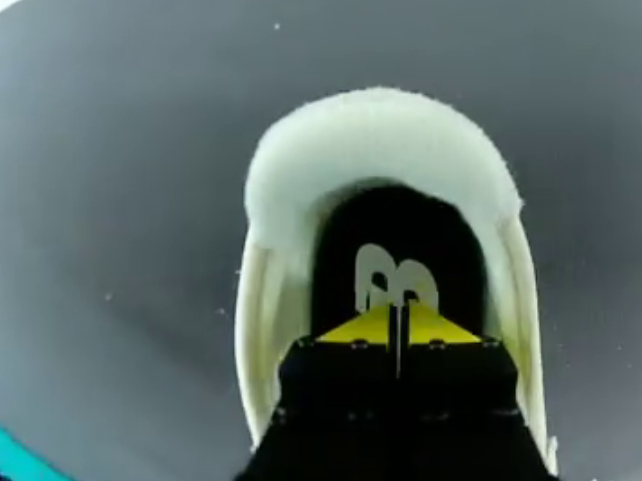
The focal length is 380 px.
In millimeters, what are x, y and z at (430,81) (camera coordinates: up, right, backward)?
(73, 49, -158)

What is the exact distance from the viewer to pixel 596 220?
14.9cm

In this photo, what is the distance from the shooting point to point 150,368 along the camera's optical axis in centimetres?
19.5

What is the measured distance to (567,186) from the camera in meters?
0.15

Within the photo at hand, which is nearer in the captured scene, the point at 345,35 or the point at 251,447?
the point at 345,35

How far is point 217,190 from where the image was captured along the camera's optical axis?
0.18m

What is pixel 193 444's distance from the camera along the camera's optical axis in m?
0.20

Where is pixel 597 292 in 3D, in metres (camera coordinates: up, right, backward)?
(-0.033, 0.133, -0.152)

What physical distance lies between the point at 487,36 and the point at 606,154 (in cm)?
8.6

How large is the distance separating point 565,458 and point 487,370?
0.547 ft

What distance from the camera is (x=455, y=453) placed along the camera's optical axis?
6.2 centimetres

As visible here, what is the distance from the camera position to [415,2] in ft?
0.51

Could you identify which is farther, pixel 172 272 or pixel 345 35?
pixel 172 272

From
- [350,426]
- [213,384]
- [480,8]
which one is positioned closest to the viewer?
[350,426]

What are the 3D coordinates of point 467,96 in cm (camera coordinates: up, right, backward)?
(6.6, 6.7, -15.6)

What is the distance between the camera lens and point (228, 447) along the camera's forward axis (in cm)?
19.2

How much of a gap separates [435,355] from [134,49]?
0.715 feet

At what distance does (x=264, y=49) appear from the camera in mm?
171

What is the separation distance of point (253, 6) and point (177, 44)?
0.156 ft

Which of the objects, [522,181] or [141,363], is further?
[141,363]

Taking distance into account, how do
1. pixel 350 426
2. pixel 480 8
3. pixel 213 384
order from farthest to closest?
1. pixel 213 384
2. pixel 480 8
3. pixel 350 426

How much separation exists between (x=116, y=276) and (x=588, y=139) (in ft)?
0.86

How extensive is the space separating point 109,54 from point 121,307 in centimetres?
14.7
